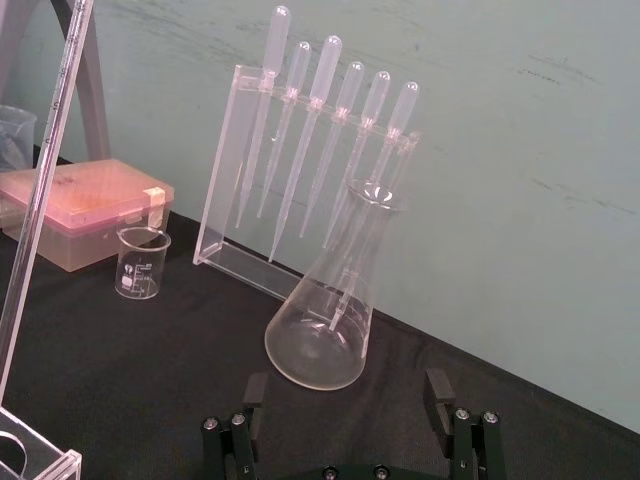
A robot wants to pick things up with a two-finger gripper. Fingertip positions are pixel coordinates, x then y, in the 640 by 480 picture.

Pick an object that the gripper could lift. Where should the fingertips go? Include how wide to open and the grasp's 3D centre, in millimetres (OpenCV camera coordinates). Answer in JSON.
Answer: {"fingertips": [[99, 263], [178, 270]], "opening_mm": 61, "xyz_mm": [-153, 18, 328]}

